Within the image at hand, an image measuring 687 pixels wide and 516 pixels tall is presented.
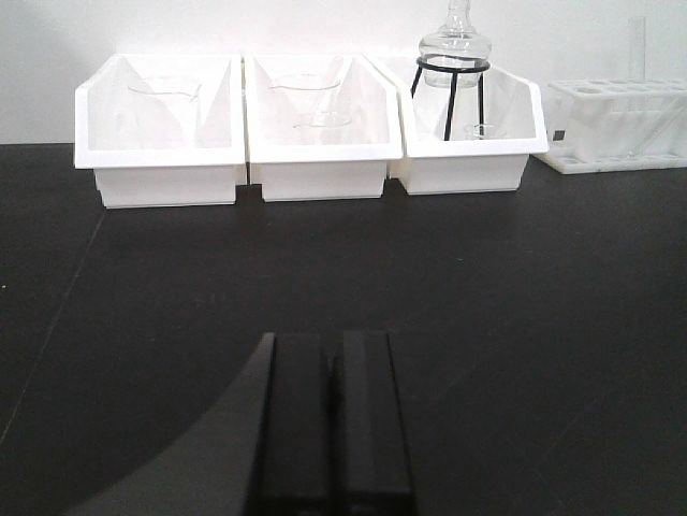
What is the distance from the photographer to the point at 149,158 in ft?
1.681

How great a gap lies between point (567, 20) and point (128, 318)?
0.695m

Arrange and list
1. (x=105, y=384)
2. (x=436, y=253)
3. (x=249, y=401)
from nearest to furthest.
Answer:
1. (x=249, y=401)
2. (x=105, y=384)
3. (x=436, y=253)

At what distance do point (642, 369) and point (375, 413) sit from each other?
0.342 meters

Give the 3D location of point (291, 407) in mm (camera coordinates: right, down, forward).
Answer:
(-7, 29, 90)

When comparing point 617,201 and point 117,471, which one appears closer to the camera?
point 117,471

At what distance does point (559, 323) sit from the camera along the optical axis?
39.8cm

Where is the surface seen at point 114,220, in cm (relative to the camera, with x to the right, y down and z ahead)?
(-21.1, -1.5, 52.2)

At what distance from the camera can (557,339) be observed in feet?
1.252

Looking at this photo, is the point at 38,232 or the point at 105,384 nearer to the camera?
the point at 105,384

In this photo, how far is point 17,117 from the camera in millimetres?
690

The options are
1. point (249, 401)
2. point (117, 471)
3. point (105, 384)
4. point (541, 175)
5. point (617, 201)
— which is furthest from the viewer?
point (541, 175)

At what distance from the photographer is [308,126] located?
0.699 metres

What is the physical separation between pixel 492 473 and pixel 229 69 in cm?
55.1

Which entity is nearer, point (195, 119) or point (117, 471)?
point (117, 471)

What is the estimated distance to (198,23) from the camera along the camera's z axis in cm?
66.9

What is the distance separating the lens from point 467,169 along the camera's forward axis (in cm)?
58.5

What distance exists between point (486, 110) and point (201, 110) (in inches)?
14.19

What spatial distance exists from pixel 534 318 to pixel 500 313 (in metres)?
0.024

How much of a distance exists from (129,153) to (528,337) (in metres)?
0.388

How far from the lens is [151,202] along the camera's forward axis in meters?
0.547

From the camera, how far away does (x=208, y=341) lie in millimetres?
369

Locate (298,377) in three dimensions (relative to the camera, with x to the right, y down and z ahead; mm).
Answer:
(-6, 26, 98)
